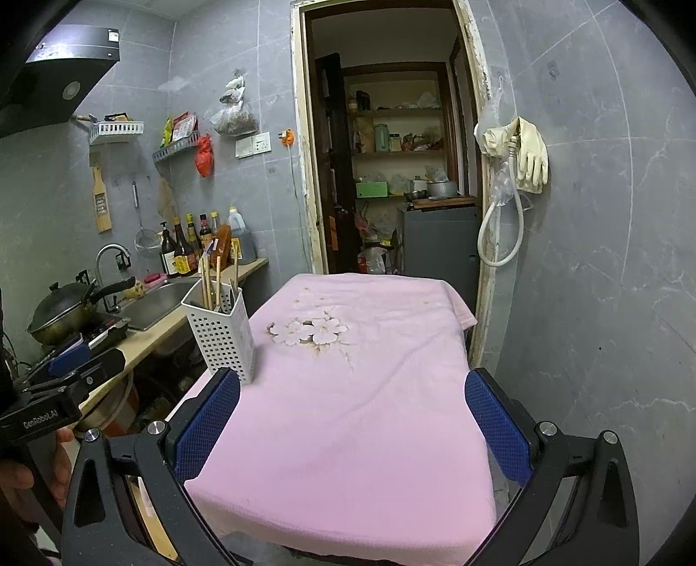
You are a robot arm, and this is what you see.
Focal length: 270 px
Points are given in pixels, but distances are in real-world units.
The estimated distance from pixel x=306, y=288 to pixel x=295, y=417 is 45 centimeters.
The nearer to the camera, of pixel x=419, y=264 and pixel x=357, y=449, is pixel x=357, y=449.
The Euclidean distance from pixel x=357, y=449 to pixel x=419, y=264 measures 122 centimeters.
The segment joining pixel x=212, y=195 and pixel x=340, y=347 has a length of 102 centimeters.
